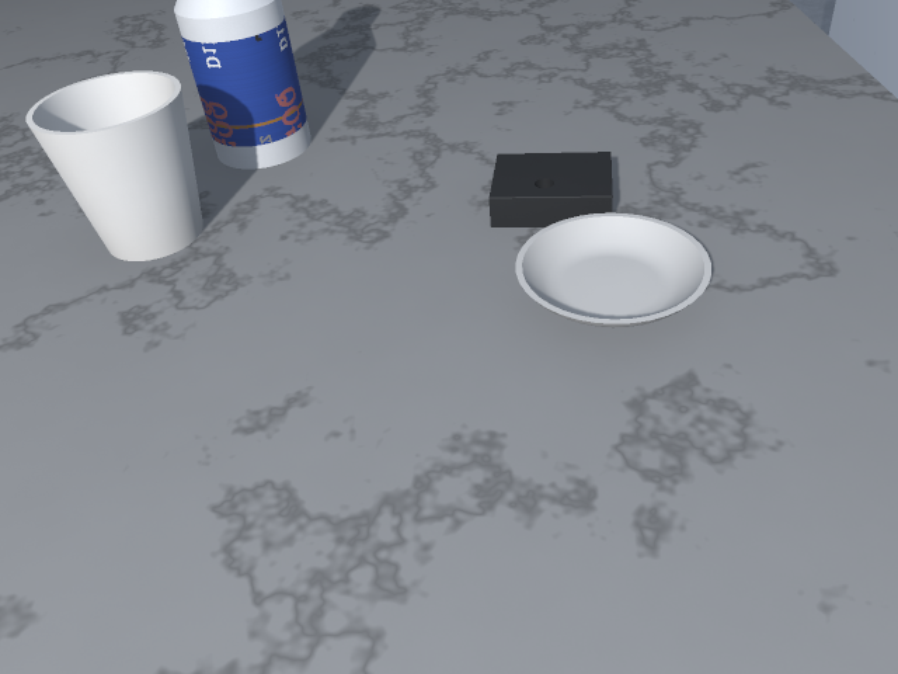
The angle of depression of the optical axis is 40 deg.
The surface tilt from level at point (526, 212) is 90 deg.
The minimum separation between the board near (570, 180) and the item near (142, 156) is 6.2 inches.
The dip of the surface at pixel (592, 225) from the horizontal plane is 49 deg.
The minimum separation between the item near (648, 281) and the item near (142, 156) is 7.0 inches.
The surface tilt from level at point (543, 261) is 39 deg.
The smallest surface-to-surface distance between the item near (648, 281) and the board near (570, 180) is 0.5 inches.
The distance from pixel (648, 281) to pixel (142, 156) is 9.7 inches.
